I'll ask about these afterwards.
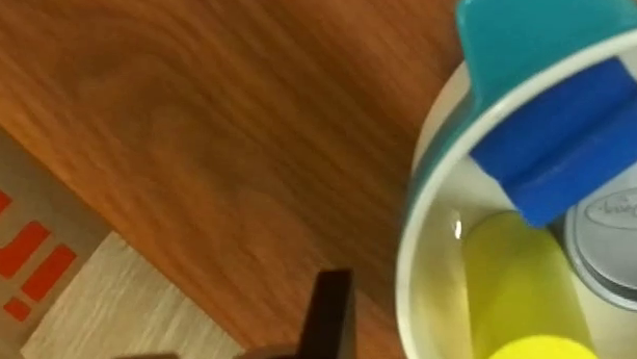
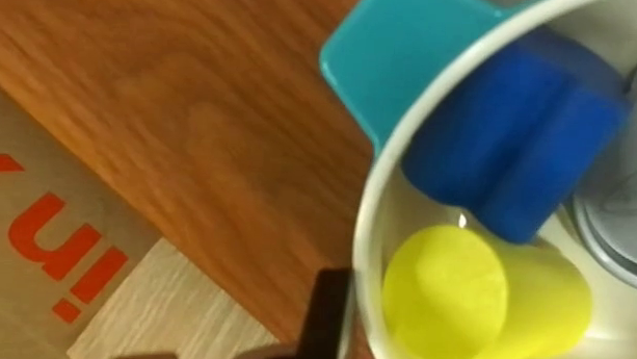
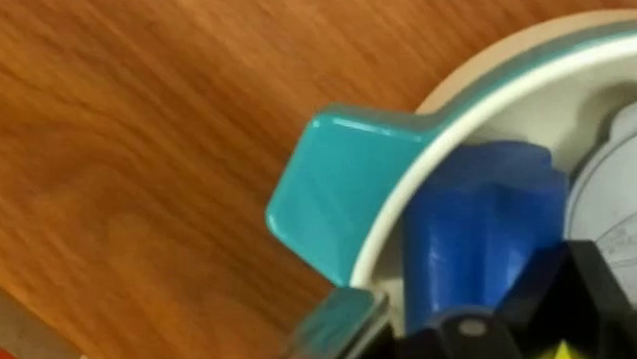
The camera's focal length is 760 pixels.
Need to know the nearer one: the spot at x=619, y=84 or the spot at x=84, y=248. I'd say the spot at x=619, y=84.
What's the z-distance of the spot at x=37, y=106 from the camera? I'd say 21 cm.
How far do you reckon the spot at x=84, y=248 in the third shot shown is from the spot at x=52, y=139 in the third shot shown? My estimate is 3 cm.
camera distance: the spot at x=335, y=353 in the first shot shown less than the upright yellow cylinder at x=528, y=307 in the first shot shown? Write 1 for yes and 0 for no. 1
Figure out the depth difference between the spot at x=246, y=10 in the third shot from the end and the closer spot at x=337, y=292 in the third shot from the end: 7 cm, approximately.
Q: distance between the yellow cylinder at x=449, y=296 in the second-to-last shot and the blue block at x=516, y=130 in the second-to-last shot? Around 4 cm, point to point.
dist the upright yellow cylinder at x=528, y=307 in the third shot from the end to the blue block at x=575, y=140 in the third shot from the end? 4 cm
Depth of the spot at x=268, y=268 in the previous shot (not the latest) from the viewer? It's 24 cm away.
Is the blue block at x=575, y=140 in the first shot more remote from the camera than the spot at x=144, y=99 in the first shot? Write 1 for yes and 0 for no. 0
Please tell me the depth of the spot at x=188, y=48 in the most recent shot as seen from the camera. The camera is 20 cm from the spot at x=188, y=48 in the most recent shot.
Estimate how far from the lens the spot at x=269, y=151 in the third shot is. Around 20 cm.
